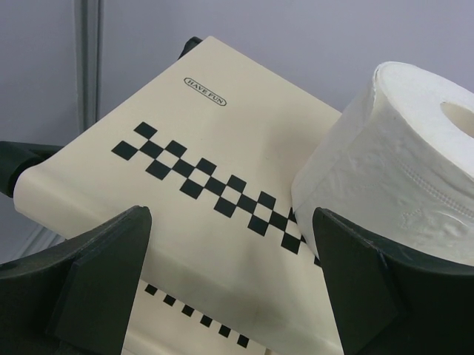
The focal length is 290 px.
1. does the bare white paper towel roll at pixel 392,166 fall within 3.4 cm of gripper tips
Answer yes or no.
No.
